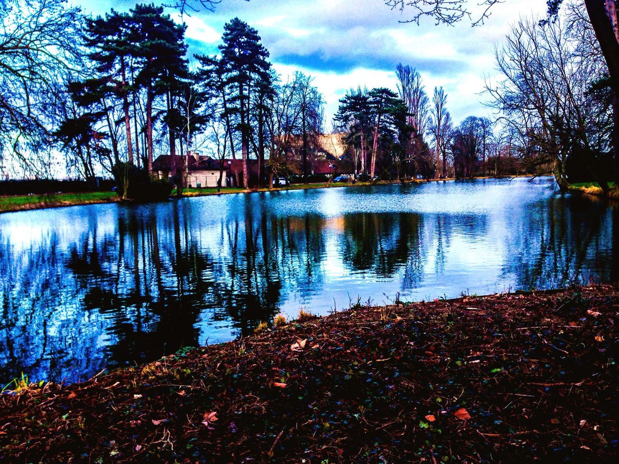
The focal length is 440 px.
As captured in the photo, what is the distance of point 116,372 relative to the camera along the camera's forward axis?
4.73 meters

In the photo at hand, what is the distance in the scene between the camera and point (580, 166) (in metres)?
36.0

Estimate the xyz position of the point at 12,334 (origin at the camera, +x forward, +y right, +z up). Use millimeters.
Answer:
(7109, -4758, -1638)

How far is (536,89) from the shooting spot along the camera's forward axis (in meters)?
23.8

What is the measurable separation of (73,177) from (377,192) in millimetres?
39749

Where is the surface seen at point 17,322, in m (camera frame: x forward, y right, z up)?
(7.74, -5.09, -1.57)

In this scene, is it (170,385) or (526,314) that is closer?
(170,385)

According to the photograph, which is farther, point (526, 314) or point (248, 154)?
point (248, 154)

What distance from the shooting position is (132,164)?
127ft

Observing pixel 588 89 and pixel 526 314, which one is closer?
pixel 526 314

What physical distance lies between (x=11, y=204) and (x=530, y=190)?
46.6m

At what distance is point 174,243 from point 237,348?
468 inches

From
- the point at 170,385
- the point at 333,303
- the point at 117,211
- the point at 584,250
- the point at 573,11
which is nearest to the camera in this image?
the point at 170,385

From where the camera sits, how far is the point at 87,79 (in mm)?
8625

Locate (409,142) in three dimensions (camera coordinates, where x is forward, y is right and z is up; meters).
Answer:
(74.50, 16.84, 15.05)

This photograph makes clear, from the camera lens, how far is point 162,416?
11.2 ft

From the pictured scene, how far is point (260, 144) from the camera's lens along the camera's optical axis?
5666 centimetres

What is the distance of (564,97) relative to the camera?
22.5 meters

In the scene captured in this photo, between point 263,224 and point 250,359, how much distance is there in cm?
1673

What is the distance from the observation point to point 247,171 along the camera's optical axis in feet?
199

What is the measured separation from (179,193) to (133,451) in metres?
46.0

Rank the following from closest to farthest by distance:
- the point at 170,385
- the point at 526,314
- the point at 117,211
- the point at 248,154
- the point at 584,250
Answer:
the point at 170,385 → the point at 526,314 → the point at 584,250 → the point at 117,211 → the point at 248,154

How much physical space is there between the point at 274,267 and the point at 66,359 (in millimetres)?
6170
